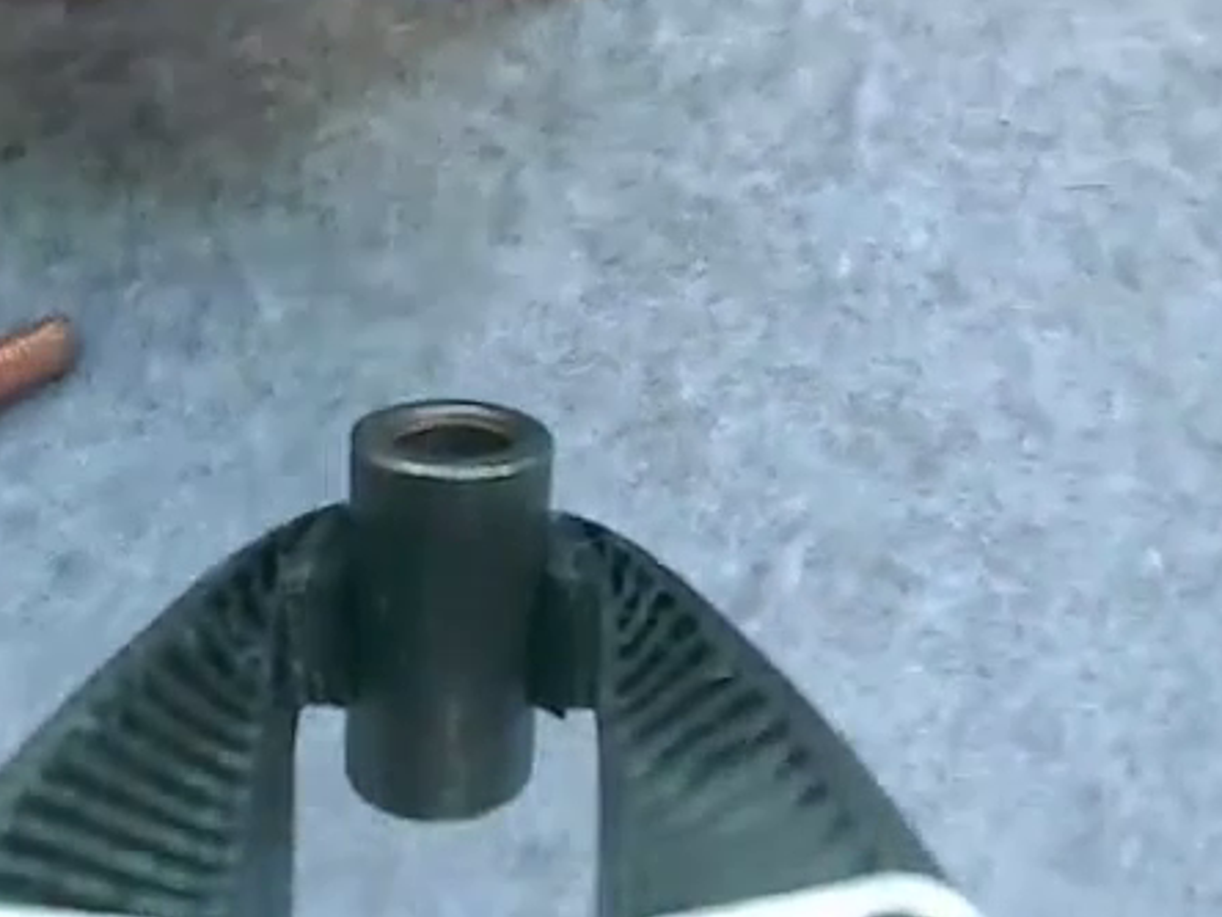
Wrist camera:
- the black sleeve located at (449, 486) longest dimension (centimeters): 4
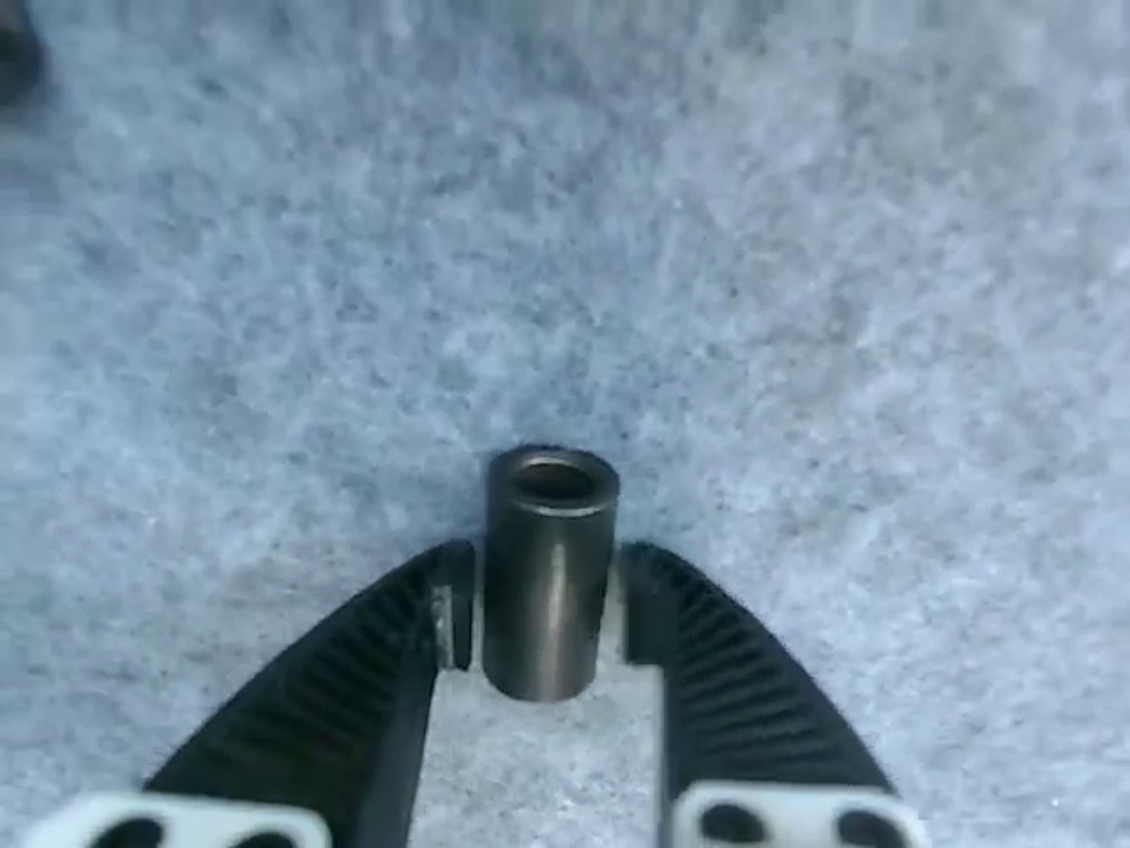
- the dark sleeve located at (551, 529) longest dimension (centimeters): 4
